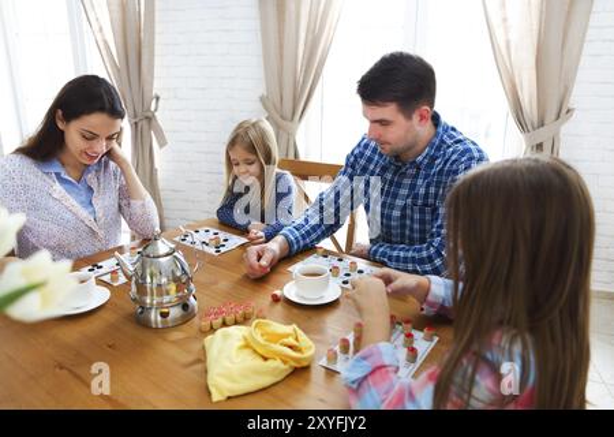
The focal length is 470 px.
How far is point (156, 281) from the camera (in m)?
1.03
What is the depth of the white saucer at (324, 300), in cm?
114.5
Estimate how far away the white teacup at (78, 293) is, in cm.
108.7
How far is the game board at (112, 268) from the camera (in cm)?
130.6
